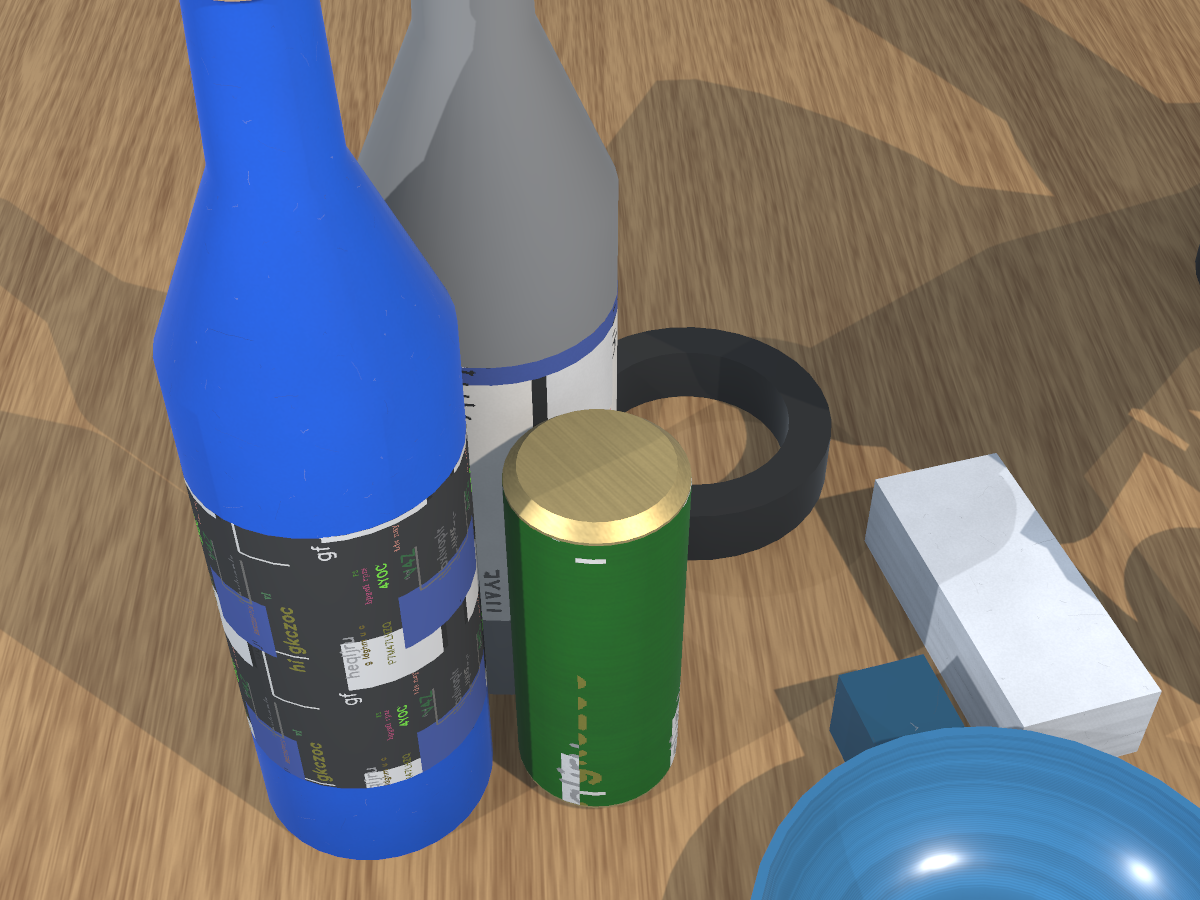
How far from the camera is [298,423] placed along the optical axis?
1.191ft

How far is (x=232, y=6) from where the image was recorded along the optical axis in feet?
1.030

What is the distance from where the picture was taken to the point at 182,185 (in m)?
0.763

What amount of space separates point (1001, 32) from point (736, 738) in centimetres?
51.1

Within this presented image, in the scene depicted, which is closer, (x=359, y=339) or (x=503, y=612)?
(x=359, y=339)

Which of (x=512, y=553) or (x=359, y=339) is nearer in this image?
(x=359, y=339)

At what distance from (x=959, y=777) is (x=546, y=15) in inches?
21.69

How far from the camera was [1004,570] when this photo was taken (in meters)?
0.537

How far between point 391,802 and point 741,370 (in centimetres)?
24.4

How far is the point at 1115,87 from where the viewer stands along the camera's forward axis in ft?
2.719

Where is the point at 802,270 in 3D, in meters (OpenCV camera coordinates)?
(0.093, -0.083, 0.714)

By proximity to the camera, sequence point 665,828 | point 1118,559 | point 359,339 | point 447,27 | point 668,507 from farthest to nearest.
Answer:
point 1118,559 → point 665,828 → point 668,507 → point 447,27 → point 359,339

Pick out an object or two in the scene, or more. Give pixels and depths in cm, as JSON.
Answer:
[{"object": "block", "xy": [1006, 608], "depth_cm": 52.5}]

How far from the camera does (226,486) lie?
1.255ft

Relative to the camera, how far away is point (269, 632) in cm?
41.9

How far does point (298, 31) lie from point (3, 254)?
0.454 meters

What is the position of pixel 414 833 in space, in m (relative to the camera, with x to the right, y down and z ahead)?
(-0.058, 0.121, 0.488)

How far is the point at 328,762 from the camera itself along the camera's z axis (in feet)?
1.498
